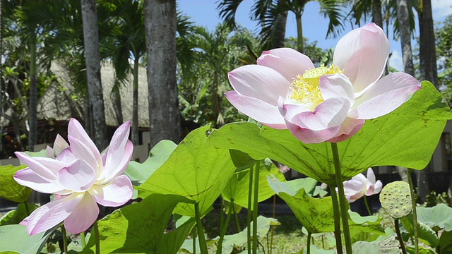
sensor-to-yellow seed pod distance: 1.58 m.
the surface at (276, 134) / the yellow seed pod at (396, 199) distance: 0.41 m.
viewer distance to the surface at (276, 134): 1.33 m.
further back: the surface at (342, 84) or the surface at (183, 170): The surface at (183, 170).
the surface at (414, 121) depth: 1.36 m.
